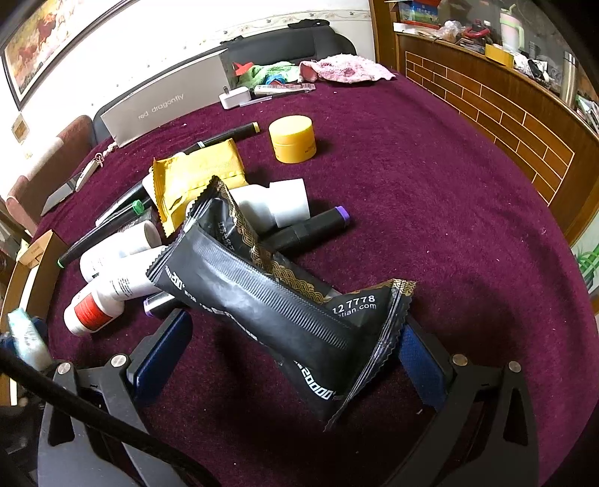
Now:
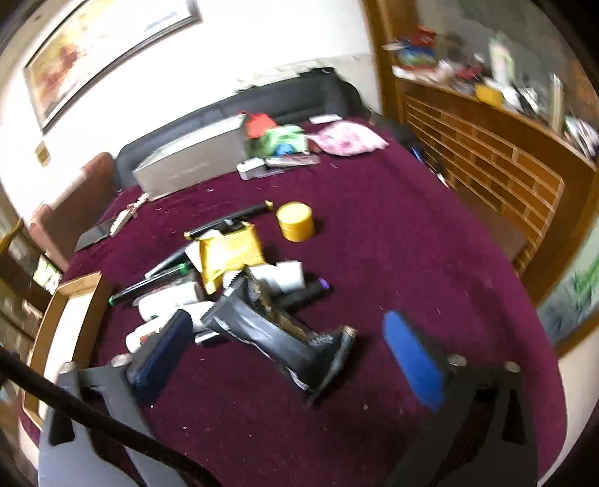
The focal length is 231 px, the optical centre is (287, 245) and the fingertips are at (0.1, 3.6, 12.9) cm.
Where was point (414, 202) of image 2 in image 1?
[438, 130]
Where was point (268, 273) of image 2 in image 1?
[254, 196]
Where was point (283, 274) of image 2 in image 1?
[278, 197]
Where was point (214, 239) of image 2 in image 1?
[177, 159]
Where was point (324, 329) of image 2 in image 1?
[348, 282]
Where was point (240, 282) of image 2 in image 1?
[206, 206]
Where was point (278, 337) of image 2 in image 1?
[271, 299]
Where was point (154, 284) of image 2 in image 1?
[103, 233]
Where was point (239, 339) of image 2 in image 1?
[202, 307]
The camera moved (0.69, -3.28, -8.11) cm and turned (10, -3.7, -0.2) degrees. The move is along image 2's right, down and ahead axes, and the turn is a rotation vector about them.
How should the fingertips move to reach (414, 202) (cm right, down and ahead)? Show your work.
Match in image 1: (438, 130)
Lens distortion: too large to triangulate
Depth ≈ 28.4 cm
Right of the camera ≈ 17.7 cm
Down from the camera ≈ -6.1 cm
From the fingertips = (right, down, depth) - fingertips = (17.7, -6.1, 28.4) - (0.1, 3.6, 12.9) = (17.6, -9.7, 15.5) cm
Between the fingers? no
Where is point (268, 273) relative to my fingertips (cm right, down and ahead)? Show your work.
Match in image 1: (254, 196)
Lens distortion: small
Corrected for the turn = (254, 196) rotated by (-10, 3.7, 0.2) degrees = (270, 237)
Parallax in y = 237 - 273 = -36 px
Pixels from centre = 237 - 245 = -8 px
Depth = (focal length * move down - pixels from centre * move ahead) / parallax = (231 * (-3.28) - (-8) * (-8.11)) / (-36) = (-757.68 - 64.88) / (-36) = -822.56 / (-36) = 22.8 cm
Right of the camera = (x - centre x) * depth / focal length = (268 - 287) * 22.8 / 231 = -1.9 cm
Down from the camera = (y - centre y) * depth / focal length = (273 - 245) * 22.8 / 231 = 2.8 cm
From the fingertips = (right, down, depth) - fingertips = (-1.9, 2.8, 22.8) - (0.1, 3.6, 12.9) = (-2.0, -0.8, 9.9) cm
Between the fingers? no
